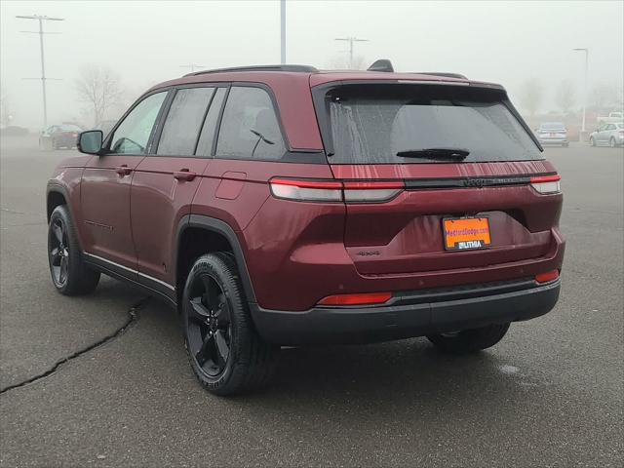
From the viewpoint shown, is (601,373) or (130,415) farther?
(601,373)

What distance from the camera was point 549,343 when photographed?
4.56 meters

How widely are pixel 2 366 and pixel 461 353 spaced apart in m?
2.93

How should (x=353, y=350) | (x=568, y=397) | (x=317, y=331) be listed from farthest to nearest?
(x=353, y=350)
(x=568, y=397)
(x=317, y=331)

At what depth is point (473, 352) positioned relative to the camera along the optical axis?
173 inches

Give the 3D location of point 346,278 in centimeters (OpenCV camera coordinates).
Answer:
(16, 20, 301)

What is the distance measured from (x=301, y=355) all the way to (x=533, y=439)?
65.1 inches

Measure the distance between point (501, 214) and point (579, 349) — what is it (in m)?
1.62

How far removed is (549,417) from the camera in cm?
339

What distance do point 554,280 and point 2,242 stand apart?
7.28 metres

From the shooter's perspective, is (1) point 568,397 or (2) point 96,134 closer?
(1) point 568,397

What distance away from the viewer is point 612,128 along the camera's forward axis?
37.2 metres

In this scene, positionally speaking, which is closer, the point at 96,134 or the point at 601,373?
the point at 601,373

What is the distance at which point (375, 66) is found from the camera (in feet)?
13.2

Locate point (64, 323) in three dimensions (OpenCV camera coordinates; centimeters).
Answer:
(-187, 67, 495)

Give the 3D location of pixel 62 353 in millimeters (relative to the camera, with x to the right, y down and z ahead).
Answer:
(-1629, 781, 4281)

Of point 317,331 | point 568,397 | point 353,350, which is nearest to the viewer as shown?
point 317,331

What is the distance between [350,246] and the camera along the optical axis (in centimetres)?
303

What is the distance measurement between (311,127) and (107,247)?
8.01 feet

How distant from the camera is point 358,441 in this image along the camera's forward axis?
3.12 metres

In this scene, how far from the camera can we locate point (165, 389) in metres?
3.72

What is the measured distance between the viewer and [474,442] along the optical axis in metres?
3.12

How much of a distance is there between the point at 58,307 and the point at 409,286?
3451 mm
